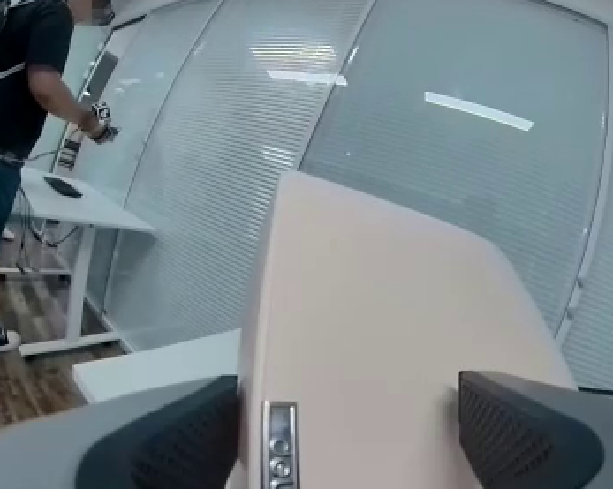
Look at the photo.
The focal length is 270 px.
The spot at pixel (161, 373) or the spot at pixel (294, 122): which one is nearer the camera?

spot at pixel (161, 373)

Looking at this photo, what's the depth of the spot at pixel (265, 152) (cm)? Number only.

113.3

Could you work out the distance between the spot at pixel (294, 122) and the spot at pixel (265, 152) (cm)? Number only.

17.6

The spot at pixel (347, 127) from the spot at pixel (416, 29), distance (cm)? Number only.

57.0

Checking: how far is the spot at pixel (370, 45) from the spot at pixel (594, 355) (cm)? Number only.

150.7

